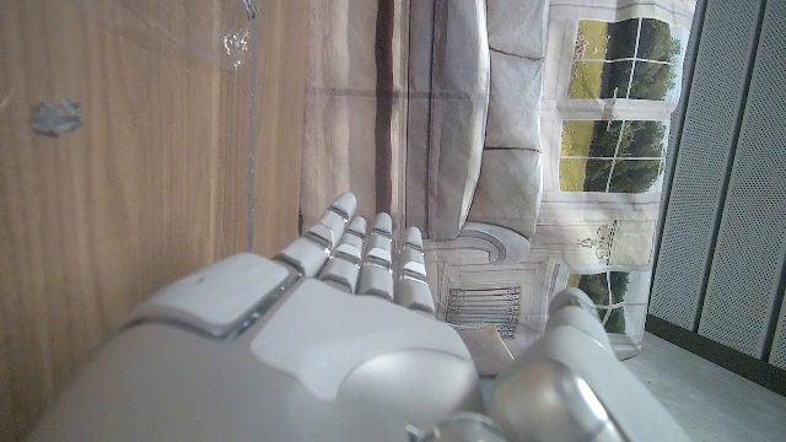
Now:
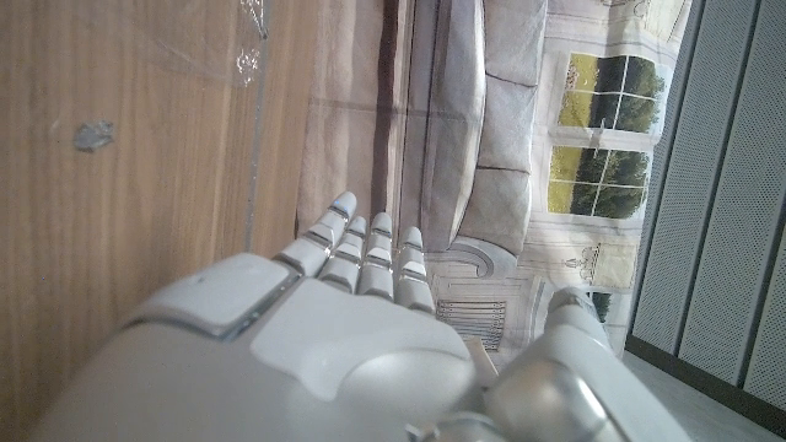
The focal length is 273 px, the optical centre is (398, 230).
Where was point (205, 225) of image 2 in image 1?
[202, 221]
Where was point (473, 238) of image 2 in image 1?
[483, 223]
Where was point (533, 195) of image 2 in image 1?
[544, 174]
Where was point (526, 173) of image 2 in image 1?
[536, 152]
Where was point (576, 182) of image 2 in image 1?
[589, 157]
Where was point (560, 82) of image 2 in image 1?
[568, 52]
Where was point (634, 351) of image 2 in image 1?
[652, 330]
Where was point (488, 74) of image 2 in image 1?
[491, 48]
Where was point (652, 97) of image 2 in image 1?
[668, 61]
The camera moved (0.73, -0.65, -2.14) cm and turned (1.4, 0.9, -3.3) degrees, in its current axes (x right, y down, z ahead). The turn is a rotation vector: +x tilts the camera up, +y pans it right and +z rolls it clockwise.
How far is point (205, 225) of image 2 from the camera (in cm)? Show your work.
Same point in image 1: (202, 221)
Lens distortion: small
Without the rotation = (202, 221) rotated by (-1.4, -0.9, 3.3) degrees = (196, 216)
Parallax in x = 196 - 205 = -9 px, too small to triangulate
Depth ~ 25.5 cm
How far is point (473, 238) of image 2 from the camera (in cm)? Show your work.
Same point in image 1: (483, 223)
Lens distortion: small
Without the rotation = (483, 223) rotated by (-1.4, -0.9, 3.3) degrees = (478, 234)
Parallax in x = 478 - 473 = 5 px, too small to triangulate
Depth ~ 66.9 cm
